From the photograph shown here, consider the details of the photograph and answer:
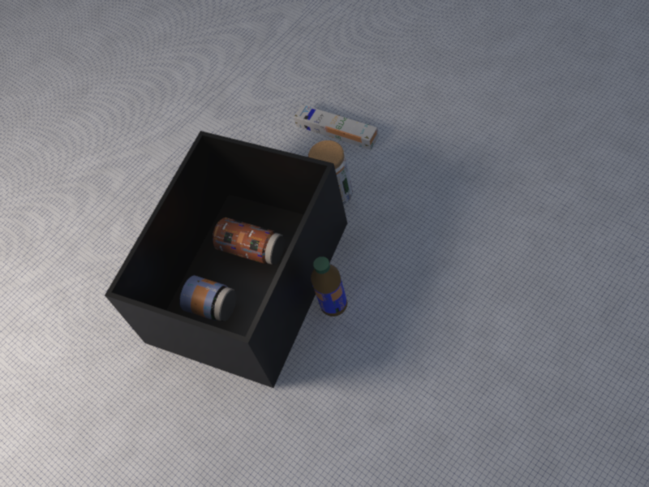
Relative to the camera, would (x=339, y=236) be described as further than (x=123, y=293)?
Yes

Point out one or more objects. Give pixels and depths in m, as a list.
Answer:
- jar (207, 299): 1.594 m

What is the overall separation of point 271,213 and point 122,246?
34.6 cm

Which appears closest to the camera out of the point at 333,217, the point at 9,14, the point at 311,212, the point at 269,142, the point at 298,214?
the point at 311,212

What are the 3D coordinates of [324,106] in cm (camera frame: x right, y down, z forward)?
(-0.1, -32.9, 190.8)

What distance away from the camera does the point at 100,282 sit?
1744mm

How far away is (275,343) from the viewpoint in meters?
1.499

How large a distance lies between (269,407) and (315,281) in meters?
0.262

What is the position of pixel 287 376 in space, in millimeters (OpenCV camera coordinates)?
(-73, 262, 1565)

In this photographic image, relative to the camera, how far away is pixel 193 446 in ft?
4.988

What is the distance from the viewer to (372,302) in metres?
1.620

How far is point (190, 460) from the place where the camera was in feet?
4.942

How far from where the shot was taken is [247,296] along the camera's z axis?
166.8 centimetres

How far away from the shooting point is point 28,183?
1923 mm

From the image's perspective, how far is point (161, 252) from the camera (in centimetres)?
159.6

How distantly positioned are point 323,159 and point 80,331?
24.90 inches

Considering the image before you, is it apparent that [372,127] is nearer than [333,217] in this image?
No

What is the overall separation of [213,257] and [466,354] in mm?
583
